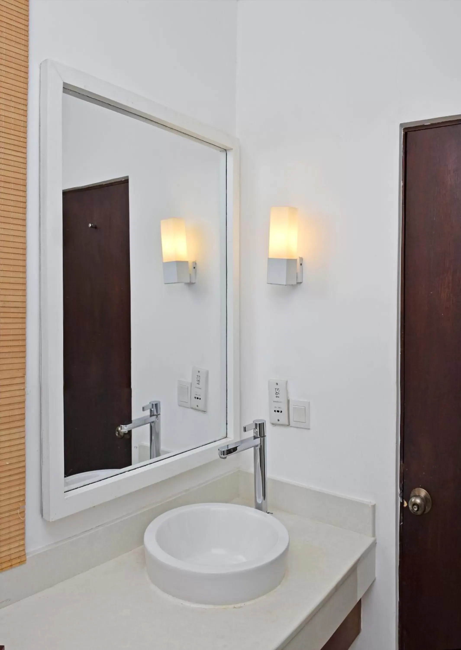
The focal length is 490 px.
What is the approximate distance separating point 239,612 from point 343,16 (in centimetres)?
156

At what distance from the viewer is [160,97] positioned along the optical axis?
53.1 inches

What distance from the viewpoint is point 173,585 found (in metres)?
1.07

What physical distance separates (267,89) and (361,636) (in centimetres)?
167

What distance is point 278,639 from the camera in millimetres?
956

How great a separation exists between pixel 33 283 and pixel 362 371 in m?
0.90

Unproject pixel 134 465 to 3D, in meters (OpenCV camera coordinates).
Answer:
(-0.25, 0.37, 1.27)

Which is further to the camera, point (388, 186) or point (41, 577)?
point (388, 186)

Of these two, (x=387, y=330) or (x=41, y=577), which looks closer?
(x=41, y=577)

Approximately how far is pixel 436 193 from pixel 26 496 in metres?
1.22

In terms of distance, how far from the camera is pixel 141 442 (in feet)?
4.30

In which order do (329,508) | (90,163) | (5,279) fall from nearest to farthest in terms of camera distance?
(5,279) < (90,163) < (329,508)

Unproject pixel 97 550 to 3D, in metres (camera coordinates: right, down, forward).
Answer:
(-0.32, 0.54, 1.18)

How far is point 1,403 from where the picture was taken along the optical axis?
3.24 feet

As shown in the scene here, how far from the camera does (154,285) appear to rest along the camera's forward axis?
54.2 inches

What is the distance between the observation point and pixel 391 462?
1.36 metres

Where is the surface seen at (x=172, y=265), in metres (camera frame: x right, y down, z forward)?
(-0.17, -0.17, 1.43)

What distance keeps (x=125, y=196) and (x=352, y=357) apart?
0.77m

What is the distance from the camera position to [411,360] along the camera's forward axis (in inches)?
52.1

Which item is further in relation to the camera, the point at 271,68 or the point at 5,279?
the point at 271,68

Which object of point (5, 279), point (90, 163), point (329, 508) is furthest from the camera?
point (329, 508)

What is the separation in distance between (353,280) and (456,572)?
815mm

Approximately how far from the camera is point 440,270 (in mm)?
1277
